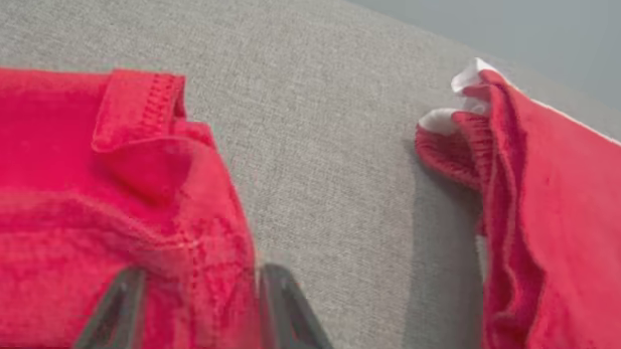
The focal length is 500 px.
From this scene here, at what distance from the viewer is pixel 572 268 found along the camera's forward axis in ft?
0.42

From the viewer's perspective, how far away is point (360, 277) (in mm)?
166

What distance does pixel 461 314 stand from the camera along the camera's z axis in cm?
17.3

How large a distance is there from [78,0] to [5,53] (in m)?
0.05

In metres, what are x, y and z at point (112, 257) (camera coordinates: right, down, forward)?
(-0.046, 0.019, 0.110)

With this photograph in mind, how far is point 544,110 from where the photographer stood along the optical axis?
200 millimetres

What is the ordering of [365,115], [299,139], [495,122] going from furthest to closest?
[365,115] > [299,139] > [495,122]

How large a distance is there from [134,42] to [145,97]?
67mm

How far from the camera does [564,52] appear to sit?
0.63 m

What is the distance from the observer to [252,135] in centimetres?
18.8

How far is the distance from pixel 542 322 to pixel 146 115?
11.0cm

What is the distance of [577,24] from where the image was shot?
1.999 feet

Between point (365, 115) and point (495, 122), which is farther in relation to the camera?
point (365, 115)

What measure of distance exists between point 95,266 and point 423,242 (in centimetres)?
11.9

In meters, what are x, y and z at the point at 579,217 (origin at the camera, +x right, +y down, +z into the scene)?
(0.070, 0.012, 0.150)

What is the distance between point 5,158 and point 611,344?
0.497 ft

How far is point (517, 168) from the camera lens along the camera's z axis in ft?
0.50

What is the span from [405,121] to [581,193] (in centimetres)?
8.5

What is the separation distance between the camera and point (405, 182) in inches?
8.04

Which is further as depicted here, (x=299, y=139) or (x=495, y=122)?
(x=299, y=139)

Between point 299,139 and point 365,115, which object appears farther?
point 365,115

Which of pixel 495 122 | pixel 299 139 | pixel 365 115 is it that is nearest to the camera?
pixel 495 122

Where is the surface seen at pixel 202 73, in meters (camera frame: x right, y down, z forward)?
(-0.043, -0.040, 0.201)
